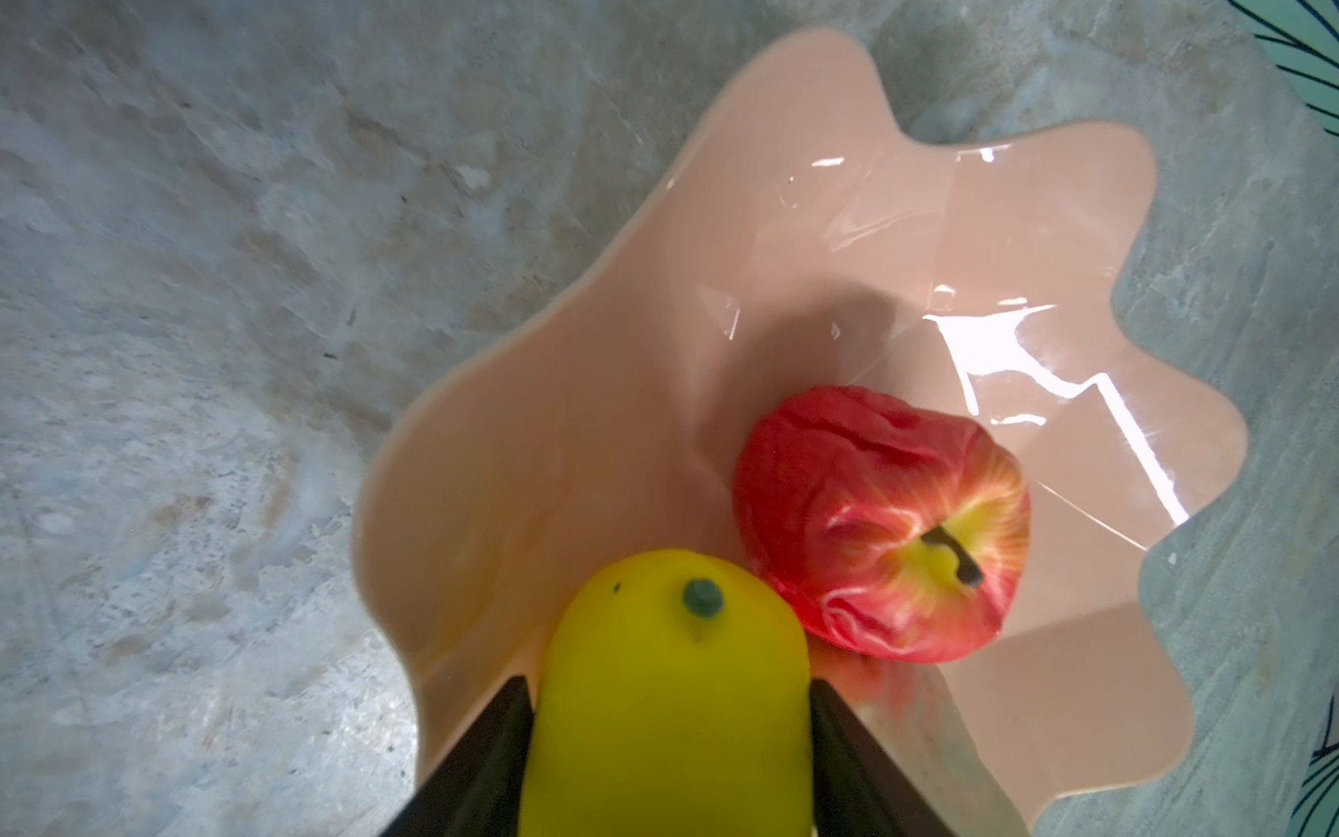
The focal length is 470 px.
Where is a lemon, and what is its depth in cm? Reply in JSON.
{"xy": [671, 745], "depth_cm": 7.1}
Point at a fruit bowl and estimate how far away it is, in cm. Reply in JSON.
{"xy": [825, 251], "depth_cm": 12.5}
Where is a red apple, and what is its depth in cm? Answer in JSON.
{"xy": [881, 495], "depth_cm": 10.4}
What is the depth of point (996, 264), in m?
0.136
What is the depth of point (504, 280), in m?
0.132
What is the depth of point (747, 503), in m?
0.132
